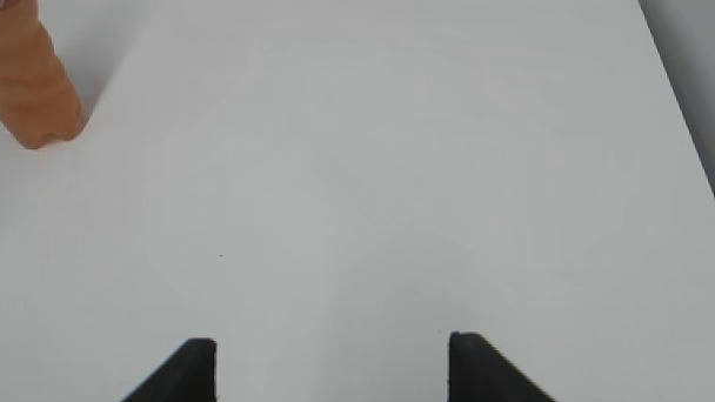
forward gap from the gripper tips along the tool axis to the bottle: 32.1 cm
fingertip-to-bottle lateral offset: left: 21.4 cm
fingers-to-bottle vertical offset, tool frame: up: 4.3 cm
